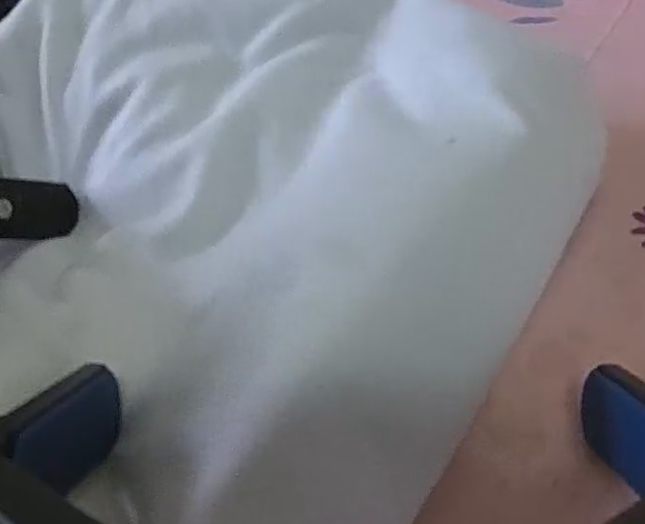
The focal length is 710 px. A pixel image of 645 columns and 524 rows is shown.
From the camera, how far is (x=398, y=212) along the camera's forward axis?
0.460 feet

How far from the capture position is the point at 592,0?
372 mm

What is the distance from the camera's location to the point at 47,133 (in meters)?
0.216

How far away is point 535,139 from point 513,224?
0.029m

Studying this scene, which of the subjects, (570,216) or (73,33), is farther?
(73,33)

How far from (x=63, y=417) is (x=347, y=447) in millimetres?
47

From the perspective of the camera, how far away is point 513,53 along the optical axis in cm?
17.5

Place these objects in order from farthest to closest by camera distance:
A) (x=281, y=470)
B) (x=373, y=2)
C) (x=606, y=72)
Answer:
(x=606, y=72)
(x=373, y=2)
(x=281, y=470)

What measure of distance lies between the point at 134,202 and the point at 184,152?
0.020 metres

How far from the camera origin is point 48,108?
0.706ft

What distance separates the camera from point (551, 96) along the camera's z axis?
0.176 m

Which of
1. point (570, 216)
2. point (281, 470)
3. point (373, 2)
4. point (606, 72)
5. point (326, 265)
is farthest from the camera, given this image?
point (606, 72)

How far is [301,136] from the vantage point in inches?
7.35

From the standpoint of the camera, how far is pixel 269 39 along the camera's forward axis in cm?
21.0

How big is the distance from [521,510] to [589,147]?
0.106 meters

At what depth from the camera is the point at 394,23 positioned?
202mm

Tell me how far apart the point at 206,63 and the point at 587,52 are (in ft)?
0.625

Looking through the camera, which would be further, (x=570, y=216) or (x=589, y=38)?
(x=589, y=38)

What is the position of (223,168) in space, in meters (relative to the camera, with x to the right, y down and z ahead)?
(-0.026, -0.024, 0.185)

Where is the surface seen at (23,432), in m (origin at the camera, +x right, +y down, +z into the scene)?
(-0.042, 0.025, 0.093)

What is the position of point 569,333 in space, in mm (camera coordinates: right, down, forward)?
(59, 18, 164)

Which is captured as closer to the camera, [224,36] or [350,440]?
[350,440]

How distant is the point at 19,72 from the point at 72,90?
0.96 inches
